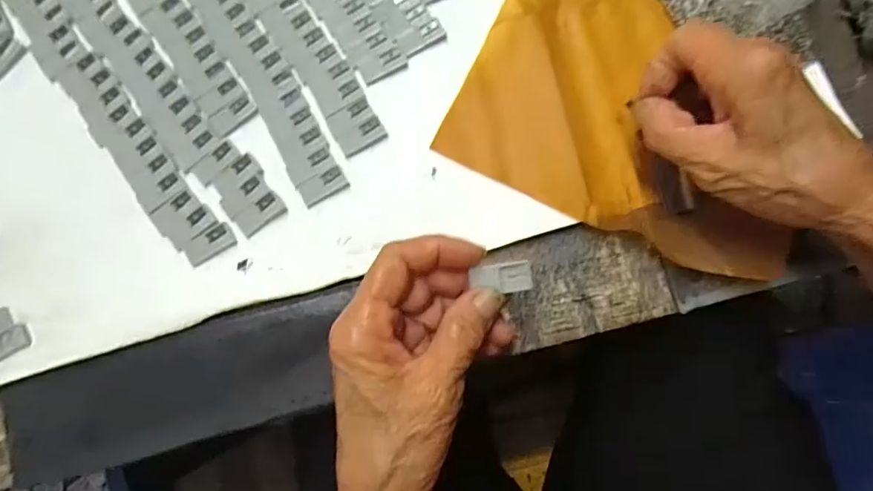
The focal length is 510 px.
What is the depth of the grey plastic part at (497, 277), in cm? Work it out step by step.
Endpoints: (468, 283), (532, 275)
True span ~ 2.9 cm
Span in pixels = sqrt((532 - 468)**2 + (283 - 275)**2) = 64 px
Distance = focal length * true span / span in pixels = 510 * 2.9 / 64 = 23.1 cm
